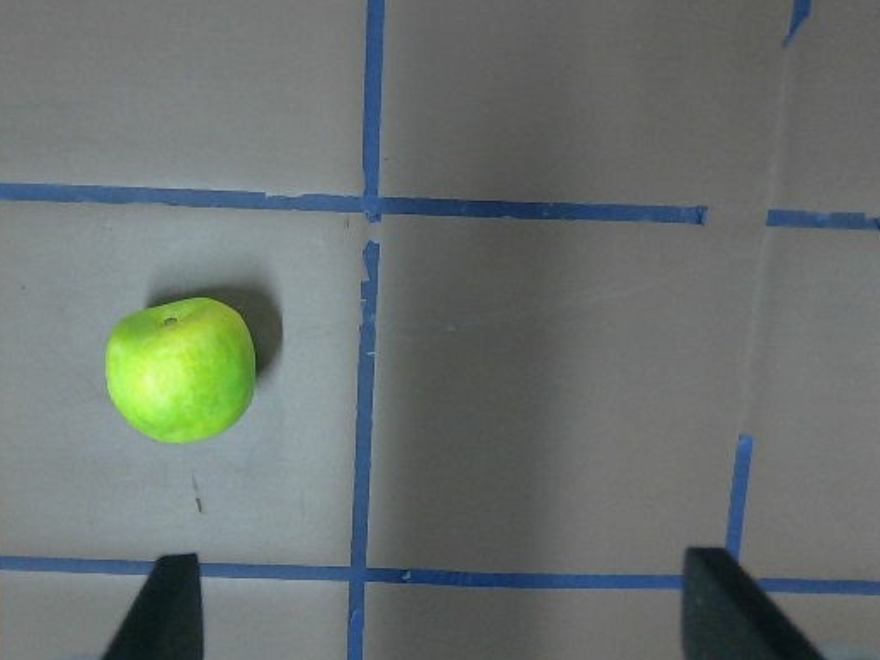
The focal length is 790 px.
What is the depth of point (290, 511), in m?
0.502
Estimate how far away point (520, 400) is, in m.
0.489
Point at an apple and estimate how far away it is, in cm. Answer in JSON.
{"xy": [179, 358], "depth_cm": 41.1}
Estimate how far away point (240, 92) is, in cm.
45.7
